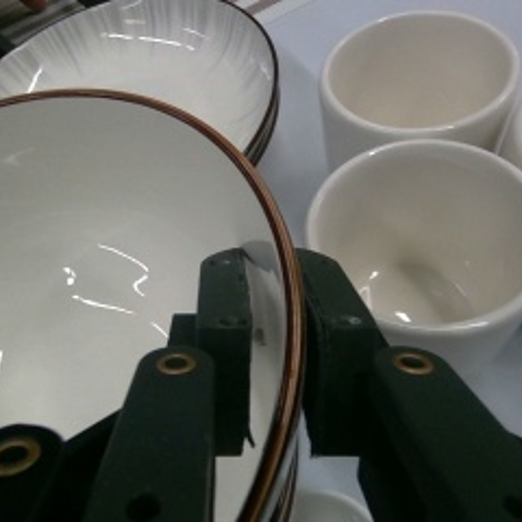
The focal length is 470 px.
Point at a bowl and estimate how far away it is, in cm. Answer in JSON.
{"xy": [179, 51], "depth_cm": 27.1}
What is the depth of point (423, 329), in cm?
11.1
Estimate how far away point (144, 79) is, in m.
0.27
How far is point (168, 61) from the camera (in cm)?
27.2
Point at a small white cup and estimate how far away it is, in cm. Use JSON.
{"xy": [423, 70], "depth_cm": 18.2}
